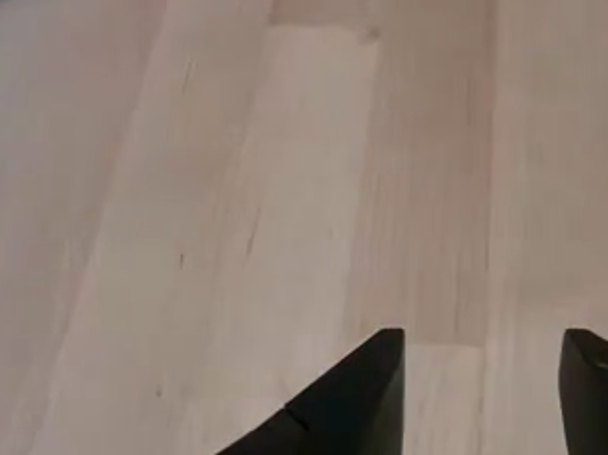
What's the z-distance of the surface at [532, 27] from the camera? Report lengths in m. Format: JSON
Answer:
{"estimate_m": 0.251}
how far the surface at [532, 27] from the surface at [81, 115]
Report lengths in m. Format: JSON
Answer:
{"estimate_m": 0.183}
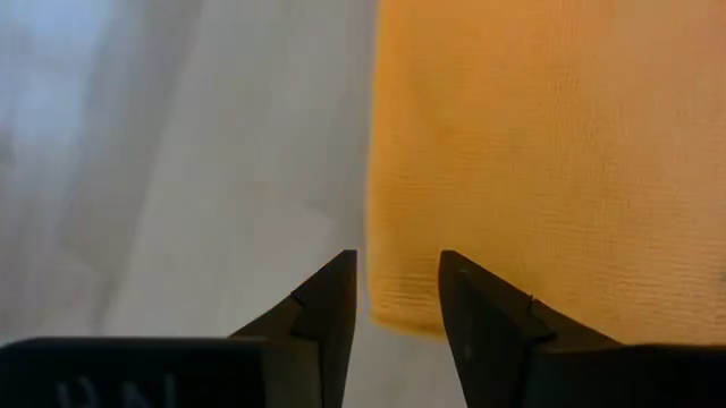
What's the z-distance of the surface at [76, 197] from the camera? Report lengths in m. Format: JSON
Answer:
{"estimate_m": 0.189}
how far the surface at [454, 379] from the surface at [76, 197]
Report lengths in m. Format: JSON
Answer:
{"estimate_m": 0.203}
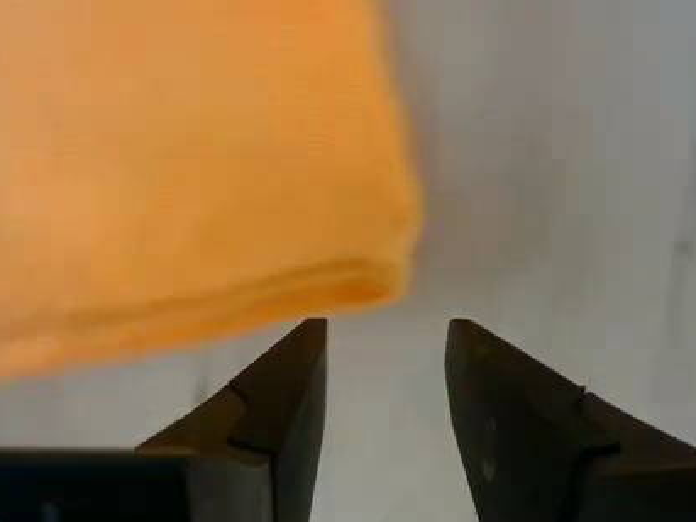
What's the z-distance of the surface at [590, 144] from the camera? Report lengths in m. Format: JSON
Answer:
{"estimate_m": 0.148}
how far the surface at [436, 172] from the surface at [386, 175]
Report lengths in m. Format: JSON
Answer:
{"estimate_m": 0.014}
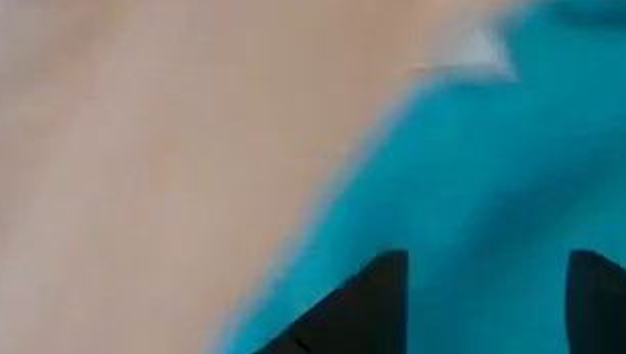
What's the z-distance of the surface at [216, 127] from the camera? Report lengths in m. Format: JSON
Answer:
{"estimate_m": 0.199}
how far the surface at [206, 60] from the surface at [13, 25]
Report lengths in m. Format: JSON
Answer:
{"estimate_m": 0.073}
